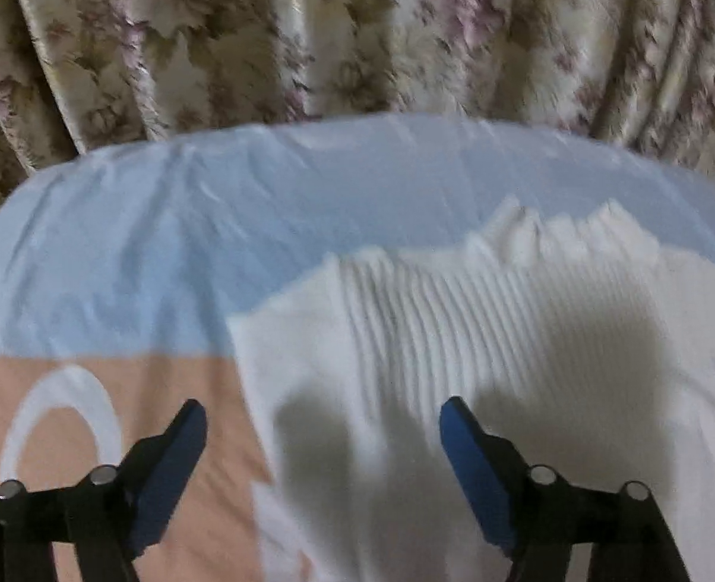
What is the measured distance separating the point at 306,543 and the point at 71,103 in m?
0.608

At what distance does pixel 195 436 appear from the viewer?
0.097 metres

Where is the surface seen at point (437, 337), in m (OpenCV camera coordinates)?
(0.041, 0.023, 0.184)

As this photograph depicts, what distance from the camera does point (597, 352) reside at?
7.30 inches

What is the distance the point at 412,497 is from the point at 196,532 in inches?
3.73

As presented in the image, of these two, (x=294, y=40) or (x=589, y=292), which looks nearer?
(x=589, y=292)

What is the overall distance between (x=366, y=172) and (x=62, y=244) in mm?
247

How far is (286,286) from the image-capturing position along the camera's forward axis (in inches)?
8.03

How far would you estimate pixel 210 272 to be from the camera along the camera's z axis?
0.678ft

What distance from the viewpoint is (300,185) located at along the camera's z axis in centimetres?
25.9

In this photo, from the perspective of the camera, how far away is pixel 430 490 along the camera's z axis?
0.444 ft

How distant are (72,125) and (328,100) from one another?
1.329 feet

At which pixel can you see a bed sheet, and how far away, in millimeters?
[130, 244], 216 millimeters

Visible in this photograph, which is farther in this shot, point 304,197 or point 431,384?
point 304,197

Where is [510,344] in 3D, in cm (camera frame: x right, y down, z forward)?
(8.4, 2.8, 18.5)

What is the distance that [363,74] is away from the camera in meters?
0.509

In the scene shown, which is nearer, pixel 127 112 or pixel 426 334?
pixel 426 334

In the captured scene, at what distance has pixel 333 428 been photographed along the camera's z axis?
151mm
